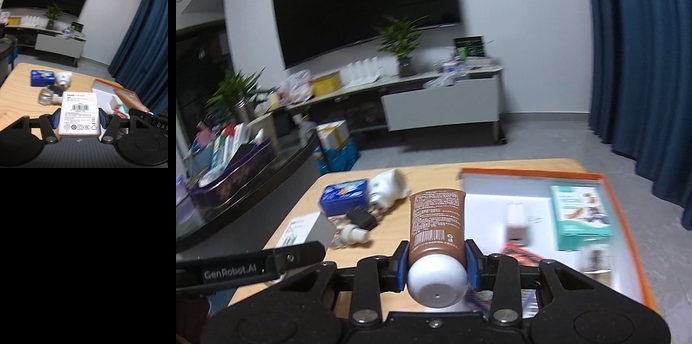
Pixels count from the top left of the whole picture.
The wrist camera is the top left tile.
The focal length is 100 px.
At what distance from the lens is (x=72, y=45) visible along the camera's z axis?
45.46 inches

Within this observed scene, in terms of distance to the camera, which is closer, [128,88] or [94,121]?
[94,121]

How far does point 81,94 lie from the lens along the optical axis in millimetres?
161

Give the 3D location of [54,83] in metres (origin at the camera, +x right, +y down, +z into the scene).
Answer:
(-0.105, -0.003, 0.326)

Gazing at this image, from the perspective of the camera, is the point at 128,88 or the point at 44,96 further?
the point at 128,88

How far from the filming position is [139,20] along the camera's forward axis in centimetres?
117.4

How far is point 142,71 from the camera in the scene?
1.18 m

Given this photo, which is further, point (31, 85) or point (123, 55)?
point (123, 55)

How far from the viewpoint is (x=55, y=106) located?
271 mm

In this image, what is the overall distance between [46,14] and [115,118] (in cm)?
146.1

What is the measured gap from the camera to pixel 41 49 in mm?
1084

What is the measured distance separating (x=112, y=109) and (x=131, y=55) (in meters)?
1.30

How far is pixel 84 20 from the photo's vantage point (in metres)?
1.36

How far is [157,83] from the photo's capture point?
3.115 ft

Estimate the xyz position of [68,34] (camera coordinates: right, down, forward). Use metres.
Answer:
(-0.196, -0.684, 1.177)

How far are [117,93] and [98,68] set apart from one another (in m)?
1.60

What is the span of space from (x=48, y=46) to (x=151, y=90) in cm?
142.3
